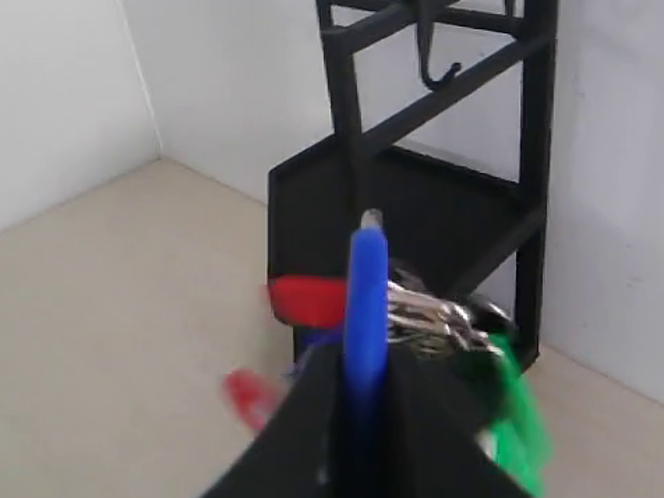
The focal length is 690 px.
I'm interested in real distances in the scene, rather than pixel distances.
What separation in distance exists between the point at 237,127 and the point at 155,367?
32.8 centimetres

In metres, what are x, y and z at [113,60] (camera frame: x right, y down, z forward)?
(-0.304, -0.263, 0.968)

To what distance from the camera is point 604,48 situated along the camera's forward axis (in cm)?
47.2

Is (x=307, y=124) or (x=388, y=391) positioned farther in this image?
(x=307, y=124)

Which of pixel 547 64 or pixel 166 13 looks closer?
pixel 547 64

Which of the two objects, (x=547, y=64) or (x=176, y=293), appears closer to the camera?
(x=547, y=64)

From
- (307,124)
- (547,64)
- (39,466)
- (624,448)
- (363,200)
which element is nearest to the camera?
(363,200)

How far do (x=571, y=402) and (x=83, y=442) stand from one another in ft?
1.451

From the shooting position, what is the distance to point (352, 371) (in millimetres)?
105

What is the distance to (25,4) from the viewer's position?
0.864 metres

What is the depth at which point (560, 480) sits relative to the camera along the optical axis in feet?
1.837

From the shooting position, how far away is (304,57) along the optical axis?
71.2cm

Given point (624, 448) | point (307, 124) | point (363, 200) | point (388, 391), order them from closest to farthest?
1. point (388, 391)
2. point (363, 200)
3. point (624, 448)
4. point (307, 124)

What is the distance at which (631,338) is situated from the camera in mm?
589

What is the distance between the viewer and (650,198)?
0.506 metres

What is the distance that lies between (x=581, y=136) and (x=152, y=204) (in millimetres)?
649

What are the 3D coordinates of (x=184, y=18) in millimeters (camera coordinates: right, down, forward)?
(-180, -283, 842)

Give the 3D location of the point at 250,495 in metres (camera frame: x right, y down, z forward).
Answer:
(-0.008, 0.026, 0.074)

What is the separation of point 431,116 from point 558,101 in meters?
0.180

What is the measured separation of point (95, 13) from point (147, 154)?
0.734 ft

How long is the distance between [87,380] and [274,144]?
1.105 feet

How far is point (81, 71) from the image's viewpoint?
945 mm

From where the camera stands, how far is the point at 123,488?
0.600 meters
